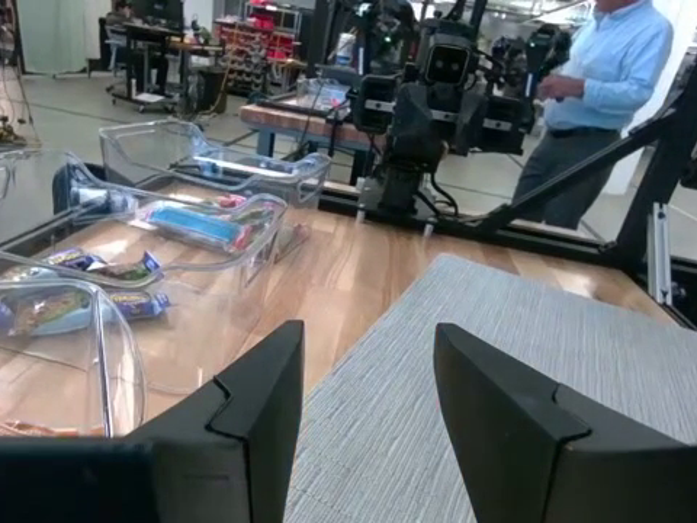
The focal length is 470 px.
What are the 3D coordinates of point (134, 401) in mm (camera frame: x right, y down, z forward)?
(-142, 93, 304)

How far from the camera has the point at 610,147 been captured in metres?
0.723

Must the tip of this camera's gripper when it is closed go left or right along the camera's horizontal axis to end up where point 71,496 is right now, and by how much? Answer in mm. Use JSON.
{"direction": "left", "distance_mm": 28}

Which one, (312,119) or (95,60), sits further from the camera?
(95,60)

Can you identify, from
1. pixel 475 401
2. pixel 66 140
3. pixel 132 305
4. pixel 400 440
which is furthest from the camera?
pixel 66 140

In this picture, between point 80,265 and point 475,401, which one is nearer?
point 475,401

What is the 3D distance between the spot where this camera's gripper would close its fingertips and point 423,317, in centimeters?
37.9

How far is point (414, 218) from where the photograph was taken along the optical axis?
734mm

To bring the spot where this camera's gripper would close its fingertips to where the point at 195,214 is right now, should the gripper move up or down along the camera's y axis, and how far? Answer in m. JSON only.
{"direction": "up", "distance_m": 0.078}

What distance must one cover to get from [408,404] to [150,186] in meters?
0.524

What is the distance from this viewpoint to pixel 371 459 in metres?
0.297

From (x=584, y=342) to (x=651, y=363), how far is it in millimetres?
63

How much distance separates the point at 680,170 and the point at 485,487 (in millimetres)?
780

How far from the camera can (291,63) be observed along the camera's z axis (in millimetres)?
4317

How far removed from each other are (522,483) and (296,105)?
2157mm

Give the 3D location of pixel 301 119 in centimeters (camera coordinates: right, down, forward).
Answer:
(-19.6, -57.9, 192.3)

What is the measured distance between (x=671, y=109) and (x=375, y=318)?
0.551 meters

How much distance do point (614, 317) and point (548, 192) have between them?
237 mm

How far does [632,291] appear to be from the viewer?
0.673 m

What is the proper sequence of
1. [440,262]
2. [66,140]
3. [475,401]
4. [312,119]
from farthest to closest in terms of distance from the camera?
1. [66,140]
2. [312,119]
3. [440,262]
4. [475,401]

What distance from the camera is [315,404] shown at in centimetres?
33.5

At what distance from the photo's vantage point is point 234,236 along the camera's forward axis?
0.555m

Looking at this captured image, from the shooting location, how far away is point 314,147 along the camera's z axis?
2034 millimetres

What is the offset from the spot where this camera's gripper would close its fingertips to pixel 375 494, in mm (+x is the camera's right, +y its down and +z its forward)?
(9, 116, 164)

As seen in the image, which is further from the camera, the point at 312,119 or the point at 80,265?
the point at 312,119

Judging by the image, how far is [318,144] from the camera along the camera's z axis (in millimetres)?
2015

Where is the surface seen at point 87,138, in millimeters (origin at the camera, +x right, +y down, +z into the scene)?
(-2144, -1009, 3783)
